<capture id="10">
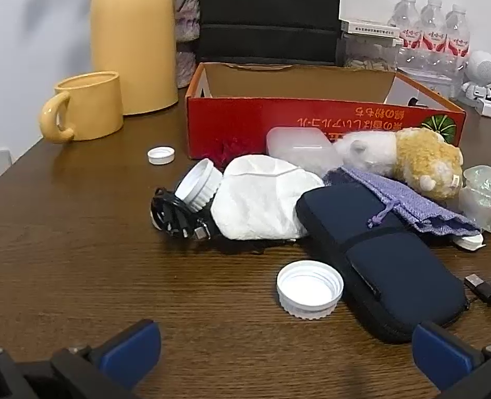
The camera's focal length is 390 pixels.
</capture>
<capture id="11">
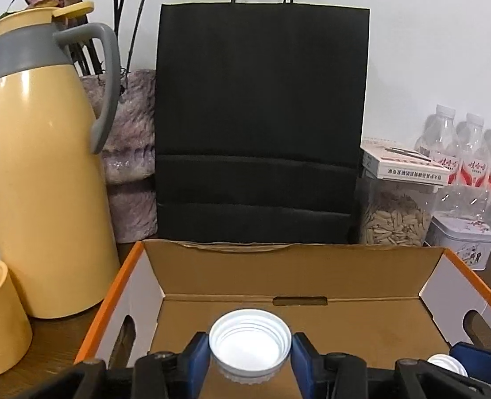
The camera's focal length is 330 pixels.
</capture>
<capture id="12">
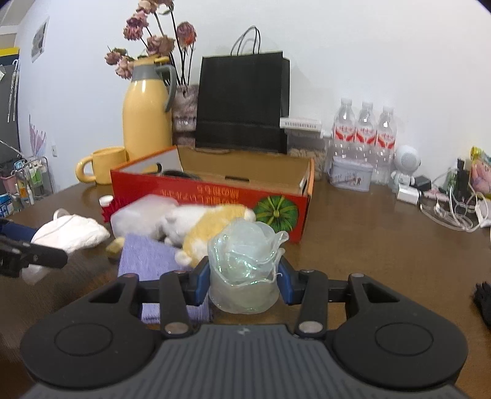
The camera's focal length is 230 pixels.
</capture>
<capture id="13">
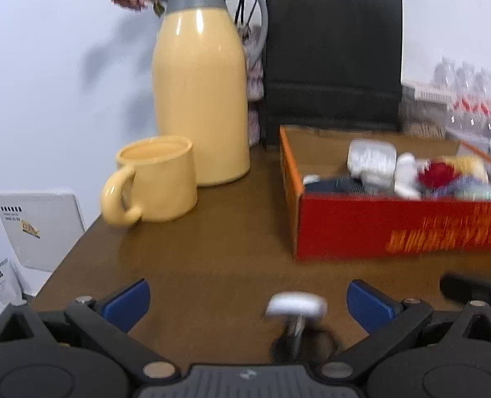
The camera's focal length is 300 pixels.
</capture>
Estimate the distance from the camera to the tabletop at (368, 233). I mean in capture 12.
32.6 centimetres
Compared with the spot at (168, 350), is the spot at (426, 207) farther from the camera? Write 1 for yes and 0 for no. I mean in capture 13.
1
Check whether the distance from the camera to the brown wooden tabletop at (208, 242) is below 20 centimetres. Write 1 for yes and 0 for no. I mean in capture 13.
0
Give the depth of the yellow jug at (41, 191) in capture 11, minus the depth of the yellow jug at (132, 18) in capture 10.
-25.5 centimetres
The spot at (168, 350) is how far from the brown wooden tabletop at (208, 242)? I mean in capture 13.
13.3 centimetres
